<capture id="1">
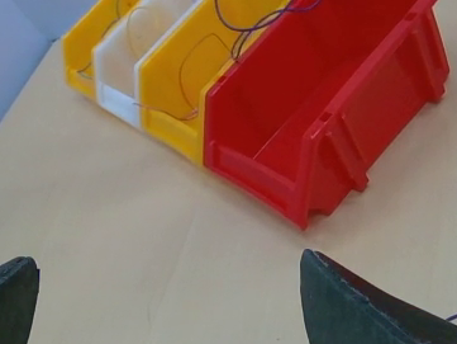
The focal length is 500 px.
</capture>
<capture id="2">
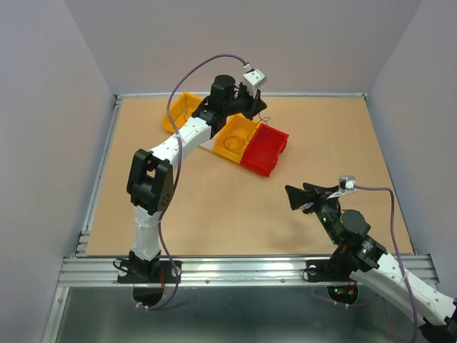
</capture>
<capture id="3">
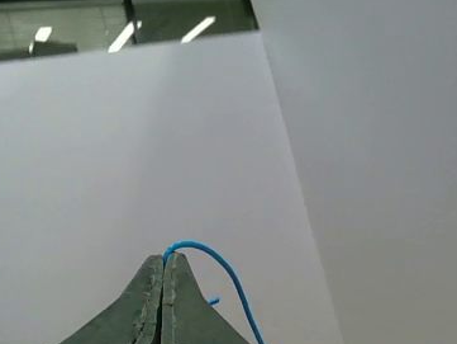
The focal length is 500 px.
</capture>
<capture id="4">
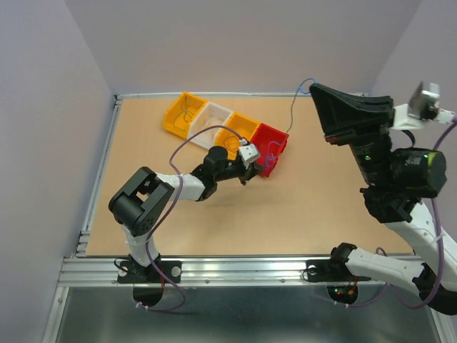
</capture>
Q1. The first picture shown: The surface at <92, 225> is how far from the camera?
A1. Around 51 cm

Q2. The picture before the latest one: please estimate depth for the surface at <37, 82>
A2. Around 78 cm

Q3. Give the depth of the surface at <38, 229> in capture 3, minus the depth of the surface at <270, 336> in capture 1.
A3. 42 cm

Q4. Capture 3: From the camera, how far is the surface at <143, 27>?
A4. Around 267 cm

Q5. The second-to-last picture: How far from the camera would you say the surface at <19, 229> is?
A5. Around 74 cm

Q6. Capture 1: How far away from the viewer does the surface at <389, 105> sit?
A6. Around 36 cm

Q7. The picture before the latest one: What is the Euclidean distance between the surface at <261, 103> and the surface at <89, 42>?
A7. Around 178 cm

